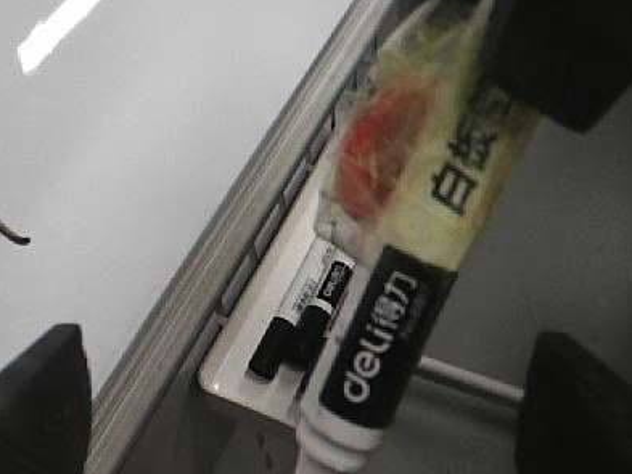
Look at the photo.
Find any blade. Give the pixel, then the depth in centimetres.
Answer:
No blade in view
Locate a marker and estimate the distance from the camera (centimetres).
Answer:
(x=386, y=338), 13.5 cm
